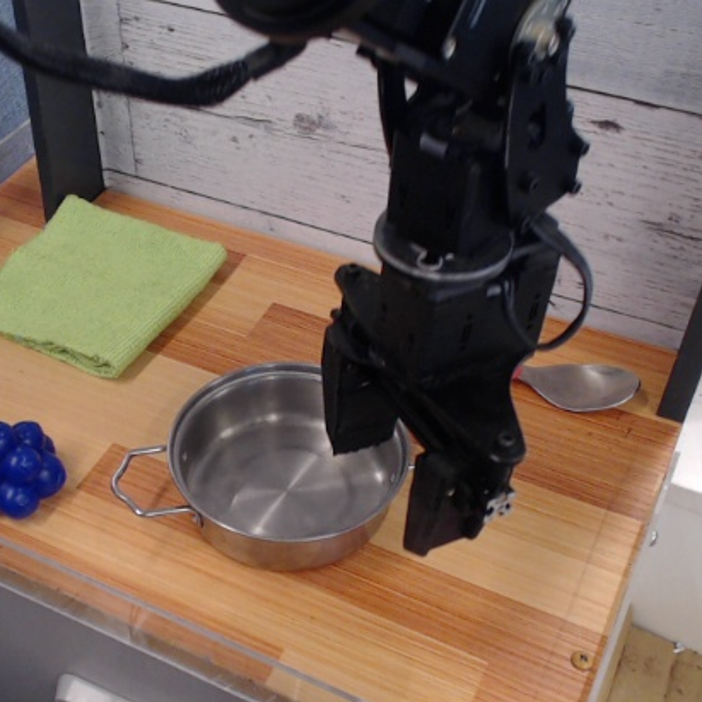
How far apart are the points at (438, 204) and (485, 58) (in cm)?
5.0
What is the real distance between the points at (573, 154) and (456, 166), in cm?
3.8
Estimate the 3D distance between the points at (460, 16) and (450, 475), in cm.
13.9
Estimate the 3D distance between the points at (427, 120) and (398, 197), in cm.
2.3
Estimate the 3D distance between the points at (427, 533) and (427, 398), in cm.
4.9
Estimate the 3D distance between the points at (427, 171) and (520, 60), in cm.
4.5
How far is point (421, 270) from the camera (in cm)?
28.9
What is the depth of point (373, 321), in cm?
34.2
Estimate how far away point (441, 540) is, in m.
0.354
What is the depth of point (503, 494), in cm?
31.3
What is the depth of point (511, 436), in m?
0.304
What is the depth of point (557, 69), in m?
0.254
